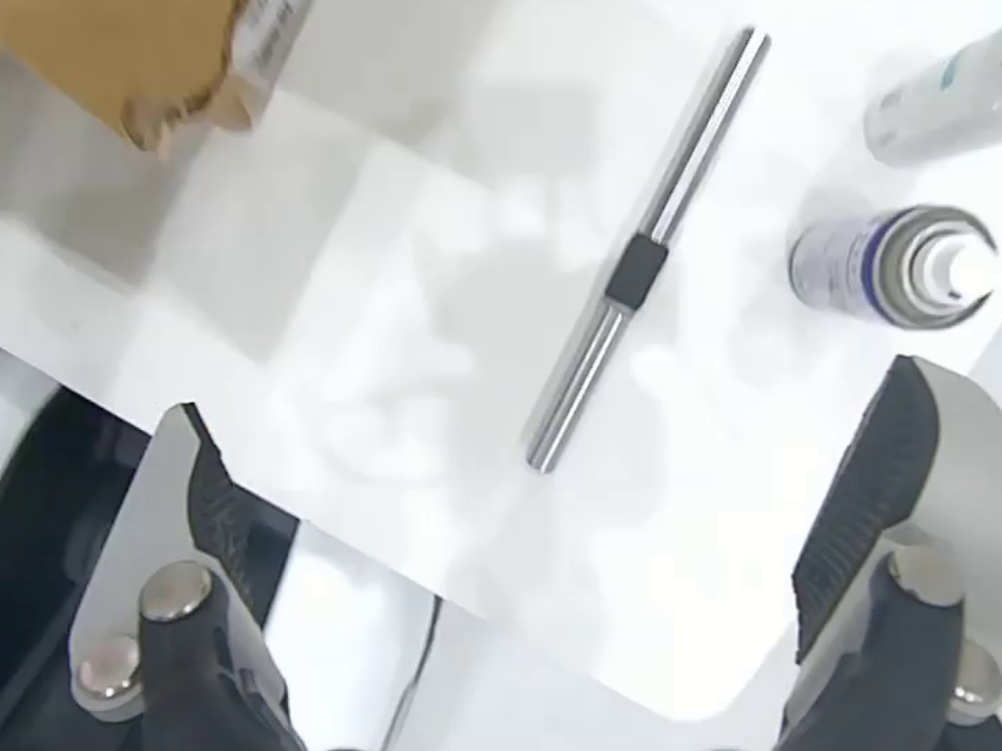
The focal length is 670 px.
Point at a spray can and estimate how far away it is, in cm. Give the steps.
Location: (919, 268)
Edge pixels: (892, 212), (892, 323)
Size in the image = 323 - 212 = 111 px
True size ≈ 3.9 cm
Distance from the camera = focal length * true size / size in the image = 670 * 3.9 / 111 = 23.5 cm
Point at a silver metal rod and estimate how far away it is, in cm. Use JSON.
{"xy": [742, 61], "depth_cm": 30.7}
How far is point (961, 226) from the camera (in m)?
0.220
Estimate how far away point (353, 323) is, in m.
0.334
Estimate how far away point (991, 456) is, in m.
0.085
